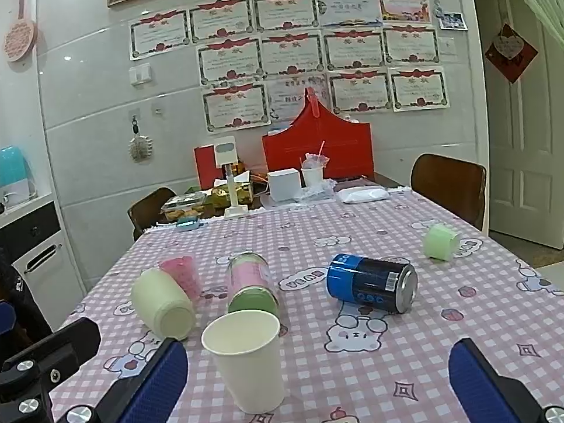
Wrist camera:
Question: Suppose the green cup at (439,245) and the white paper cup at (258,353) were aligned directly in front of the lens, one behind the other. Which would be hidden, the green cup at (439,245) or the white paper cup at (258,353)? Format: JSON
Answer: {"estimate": "the green cup"}

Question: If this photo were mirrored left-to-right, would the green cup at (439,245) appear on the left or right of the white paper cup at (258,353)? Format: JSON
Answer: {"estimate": "left"}

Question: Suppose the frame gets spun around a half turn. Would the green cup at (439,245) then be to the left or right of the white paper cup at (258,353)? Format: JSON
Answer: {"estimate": "left"}

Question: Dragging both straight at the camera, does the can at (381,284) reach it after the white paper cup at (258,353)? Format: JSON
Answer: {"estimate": "yes"}

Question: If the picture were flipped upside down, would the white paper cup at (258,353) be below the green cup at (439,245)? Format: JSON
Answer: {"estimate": "no"}

